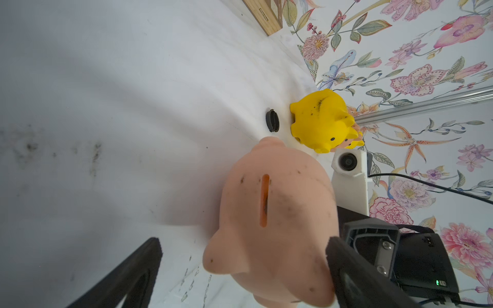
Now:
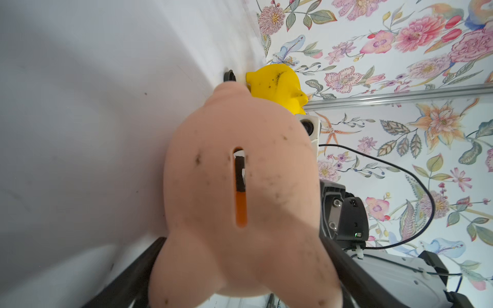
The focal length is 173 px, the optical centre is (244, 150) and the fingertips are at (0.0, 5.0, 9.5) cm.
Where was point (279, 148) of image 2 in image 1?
[293, 178]
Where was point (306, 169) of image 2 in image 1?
[315, 196]
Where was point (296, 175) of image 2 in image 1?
[305, 198]
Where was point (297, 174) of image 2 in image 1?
[306, 197]
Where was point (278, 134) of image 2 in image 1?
[294, 169]
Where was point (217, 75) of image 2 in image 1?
[259, 117]
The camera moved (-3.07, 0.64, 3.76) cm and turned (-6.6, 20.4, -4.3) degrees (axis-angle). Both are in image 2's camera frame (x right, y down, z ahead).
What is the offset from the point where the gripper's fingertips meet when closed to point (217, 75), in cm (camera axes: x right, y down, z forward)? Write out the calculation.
In image 1: (259, 117)
Lens distortion: small
With the camera's turn undone = (259, 117) rotated by (6.6, -20.4, 4.3) degrees = (199, 93)
Parallax in x = 199 - 217 = -18 px
Pixels from centre = 199 - 244 = -45 px
Depth = (focal length · move right - pixels from centre · move ahead) / parallax = (173 · (-3.07) - (-45) · 3.76) / (-18) = (-531.11 - (-169.2)) / (-18) = -361.91 / (-18) = 20.1 cm
Right of the camera ≈ -3.1 cm
Down from the camera ≈ -8.1 cm
Offset = (right, down, depth) - fingertips = (-3.1, -8.1, 20.1) - (0.0, 5.0, 9.5) = (-3.1, -13.1, 10.6) cm
Would the fingertips close on that exact spot? no
